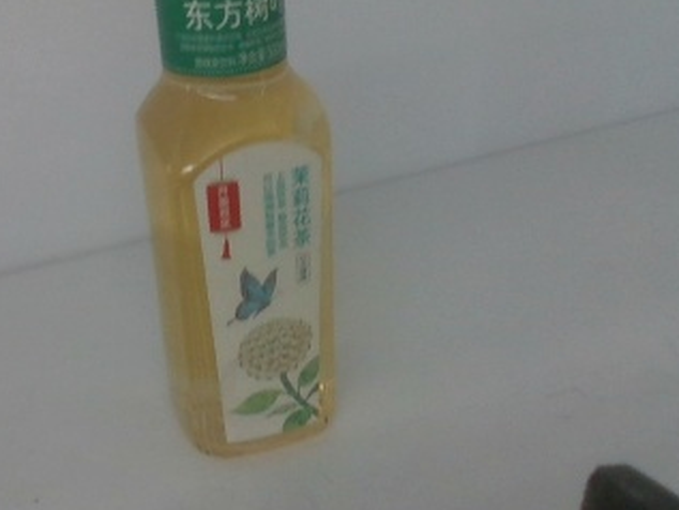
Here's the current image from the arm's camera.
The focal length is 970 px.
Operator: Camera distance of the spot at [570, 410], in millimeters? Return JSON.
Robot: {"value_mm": 386}
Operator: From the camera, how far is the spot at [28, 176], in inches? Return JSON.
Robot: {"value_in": 18.6}
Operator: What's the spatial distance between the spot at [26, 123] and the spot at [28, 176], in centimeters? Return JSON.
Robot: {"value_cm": 2.8}
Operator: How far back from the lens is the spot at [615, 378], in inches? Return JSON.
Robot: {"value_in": 15.9}
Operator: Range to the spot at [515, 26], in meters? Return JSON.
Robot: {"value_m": 0.556}
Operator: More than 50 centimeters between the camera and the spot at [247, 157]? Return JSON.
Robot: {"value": false}
